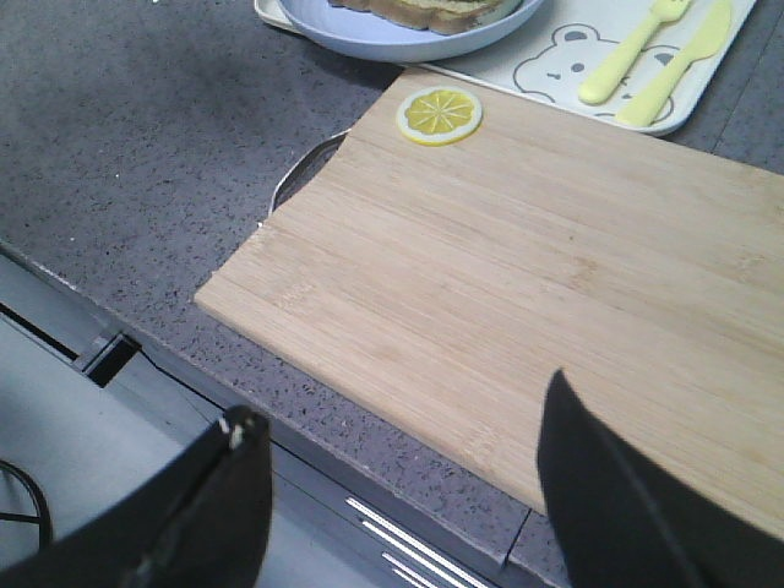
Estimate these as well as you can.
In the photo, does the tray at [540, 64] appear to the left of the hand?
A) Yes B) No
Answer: B)
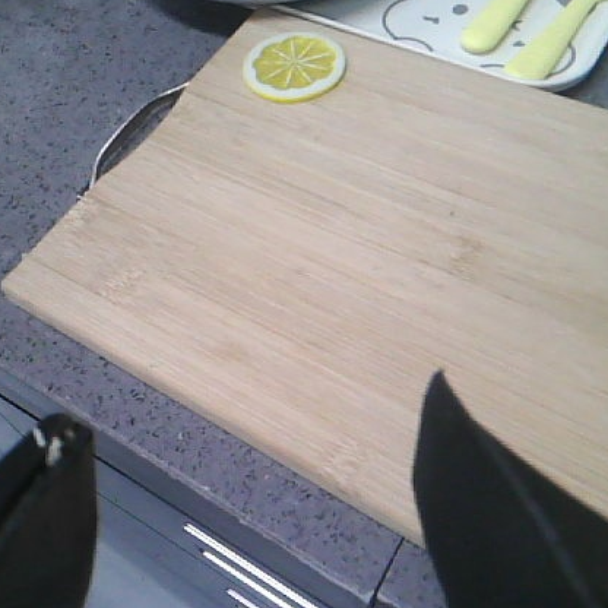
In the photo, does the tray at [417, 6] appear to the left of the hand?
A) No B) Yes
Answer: A)
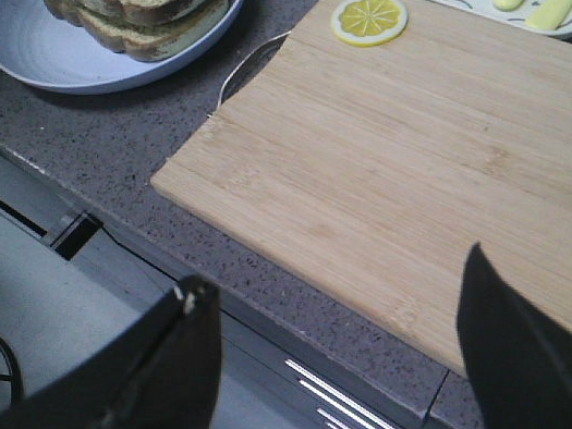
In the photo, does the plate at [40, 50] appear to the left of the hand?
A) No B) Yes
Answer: B)
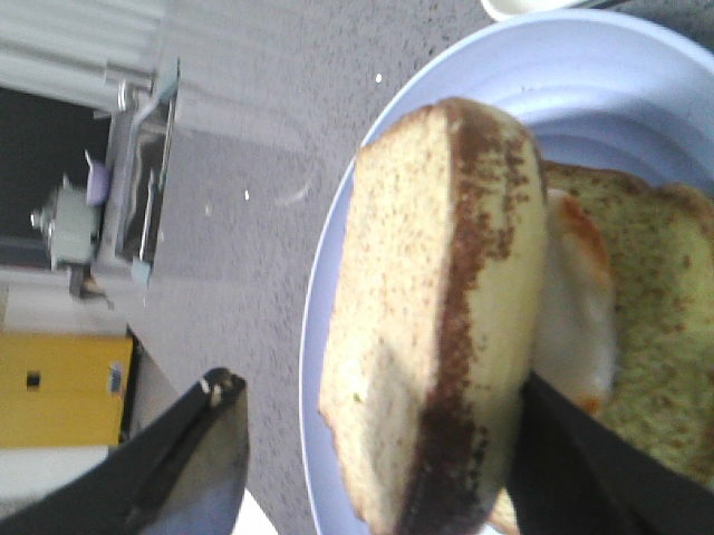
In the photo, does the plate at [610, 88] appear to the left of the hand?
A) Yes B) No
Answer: B)
